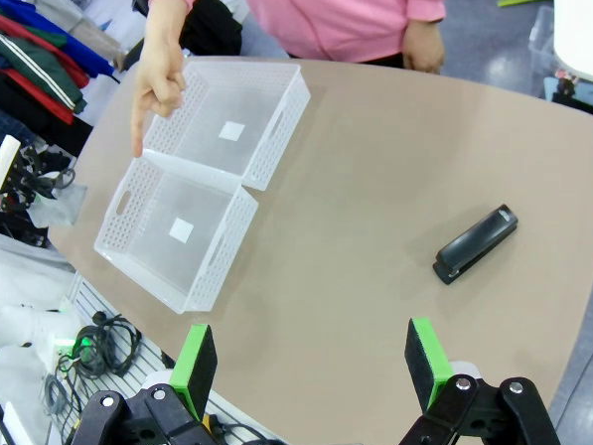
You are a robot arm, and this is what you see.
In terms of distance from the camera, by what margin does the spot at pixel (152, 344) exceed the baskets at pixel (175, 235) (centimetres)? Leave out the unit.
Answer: 12
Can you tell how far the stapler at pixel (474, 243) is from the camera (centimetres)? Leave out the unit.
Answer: 37
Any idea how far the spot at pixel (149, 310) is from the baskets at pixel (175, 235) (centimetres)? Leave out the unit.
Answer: 15
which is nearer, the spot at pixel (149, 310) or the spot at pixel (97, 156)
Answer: spot at pixel (149, 310)
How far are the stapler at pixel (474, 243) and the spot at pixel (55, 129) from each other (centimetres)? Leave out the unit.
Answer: 204
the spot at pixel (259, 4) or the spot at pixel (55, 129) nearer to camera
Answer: spot at pixel (259, 4)
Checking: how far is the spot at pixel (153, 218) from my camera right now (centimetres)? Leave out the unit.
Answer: 68
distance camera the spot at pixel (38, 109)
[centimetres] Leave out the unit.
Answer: 148
